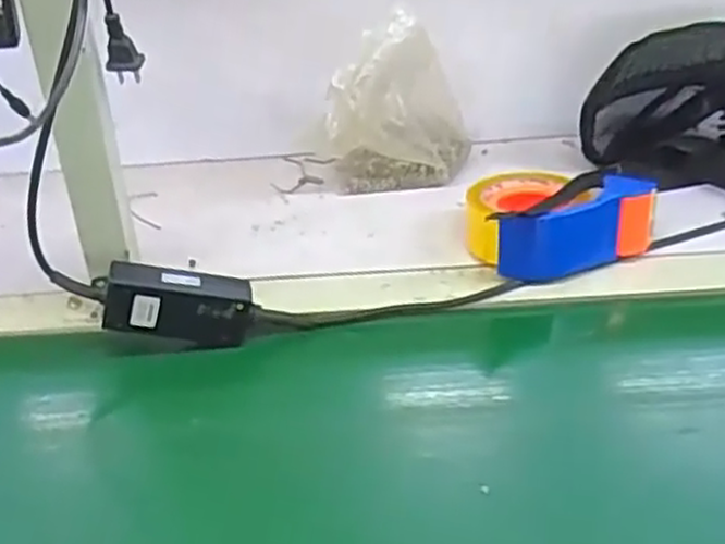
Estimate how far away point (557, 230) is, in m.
0.711
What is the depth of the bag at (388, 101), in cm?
82.9
